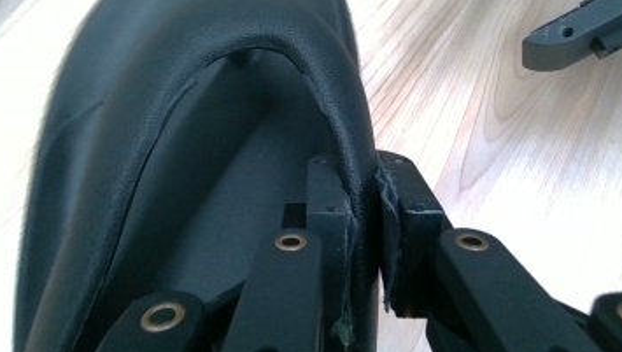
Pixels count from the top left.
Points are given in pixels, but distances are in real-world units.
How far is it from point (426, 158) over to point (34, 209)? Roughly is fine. approx. 0.16 metres
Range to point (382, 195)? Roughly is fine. approx. 0.09 metres
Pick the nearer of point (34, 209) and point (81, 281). point (81, 281)
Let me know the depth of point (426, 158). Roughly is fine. approx. 0.18 metres
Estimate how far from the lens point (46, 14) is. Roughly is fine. approx. 0.16 metres
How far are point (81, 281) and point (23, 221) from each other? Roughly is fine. approx. 0.07 metres
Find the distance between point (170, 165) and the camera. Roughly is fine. approx. 0.12 metres
